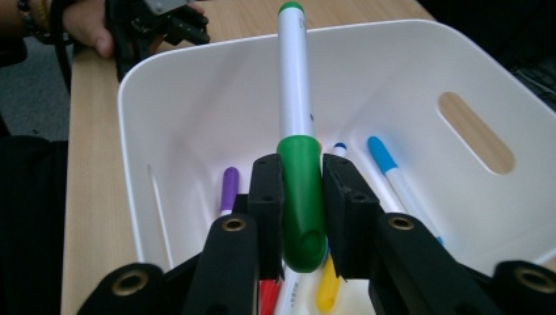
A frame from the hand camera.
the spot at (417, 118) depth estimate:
27.9 centimeters
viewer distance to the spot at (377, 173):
31.4 centimeters
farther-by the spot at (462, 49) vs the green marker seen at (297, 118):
11.7 centimeters
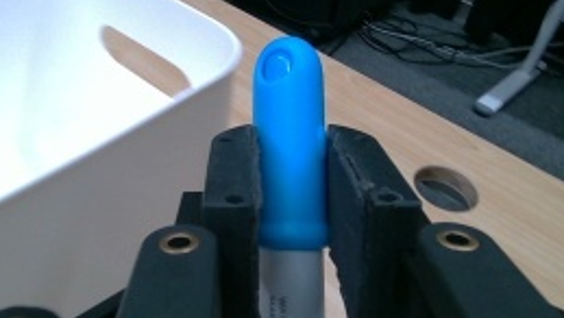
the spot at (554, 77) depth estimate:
191.3 centimeters
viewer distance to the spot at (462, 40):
203.8 centimeters
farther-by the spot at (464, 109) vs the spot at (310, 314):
157.4 centimeters
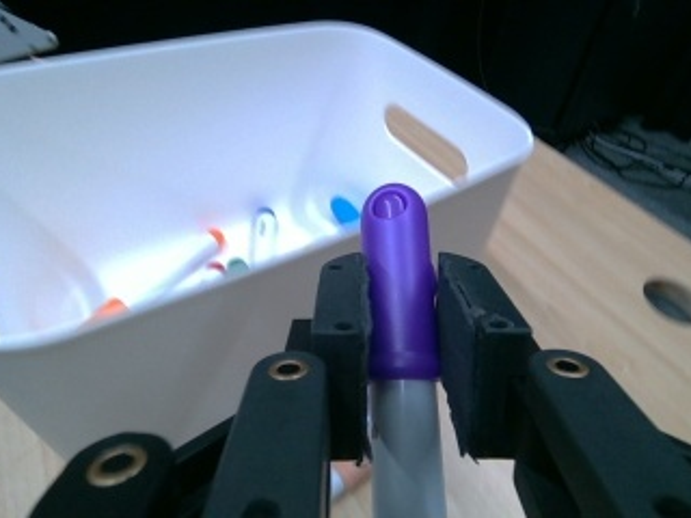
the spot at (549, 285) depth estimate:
36.7 centimeters
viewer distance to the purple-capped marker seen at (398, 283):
9.5 centimeters
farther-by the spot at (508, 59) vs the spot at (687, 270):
116.4 centimeters
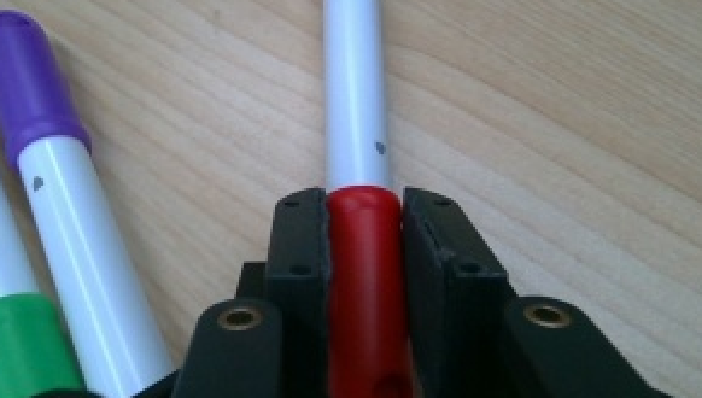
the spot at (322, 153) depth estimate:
12.8 centimeters
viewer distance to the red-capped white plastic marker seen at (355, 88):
10.5 centimeters
